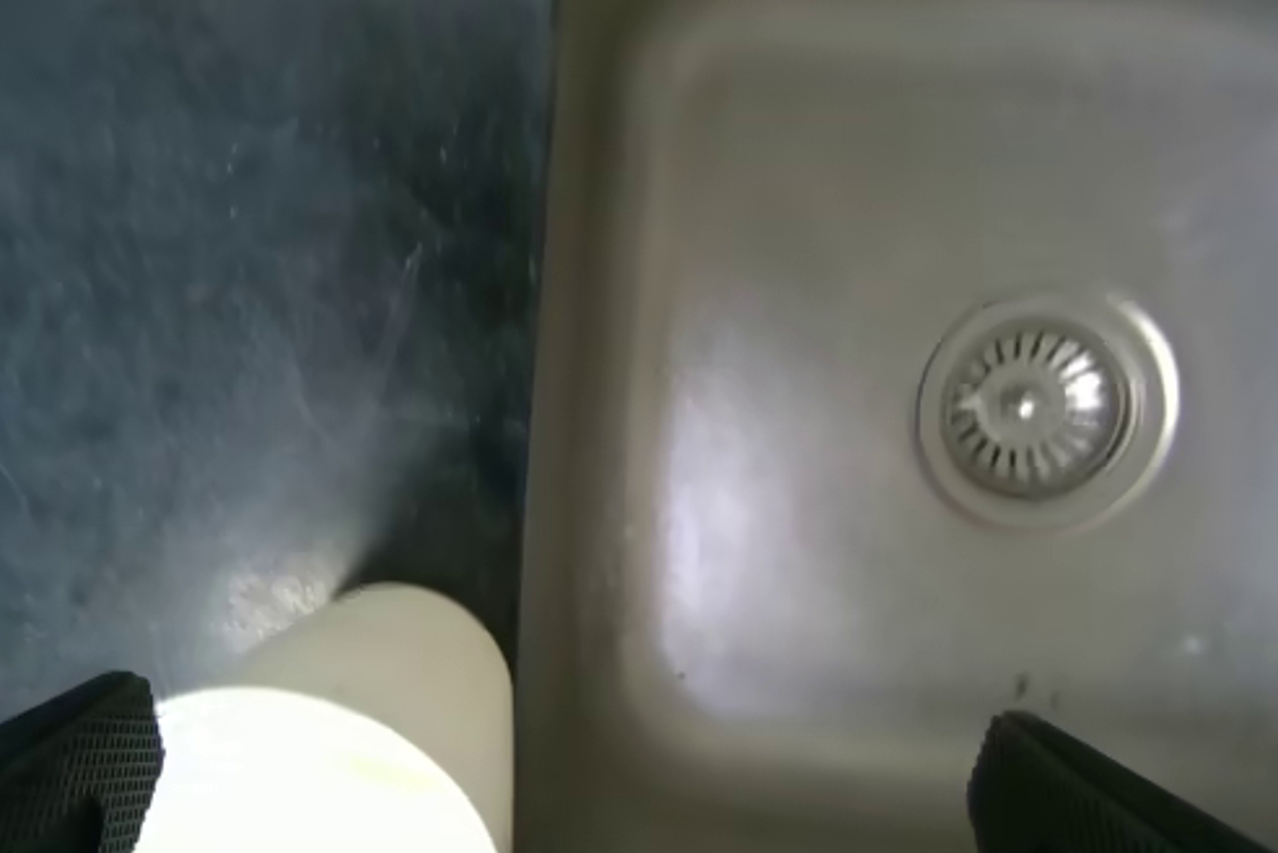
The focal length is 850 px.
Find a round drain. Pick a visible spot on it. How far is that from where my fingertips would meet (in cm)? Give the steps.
Where the fingertips would meet: at (566, 704), depth ≈ 9.9 cm
Round drain: at (1048, 392), depth ≈ 40.6 cm
Forward = object depth - fingertip depth = 40.6 - 9.9 = 30.7 cm
Right of the fingertips ≈ 23.2 cm
Down from the fingertips ≈ -5.5 cm
Straight-line distance = sqrt(forward^2 + right^2 + down^2) = sqrt(30.7^2 + 23.2^2 + (-5.5)^2) = 38.9 cm
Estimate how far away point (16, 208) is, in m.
0.21
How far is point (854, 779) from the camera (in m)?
0.42
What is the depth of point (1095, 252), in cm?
38.7
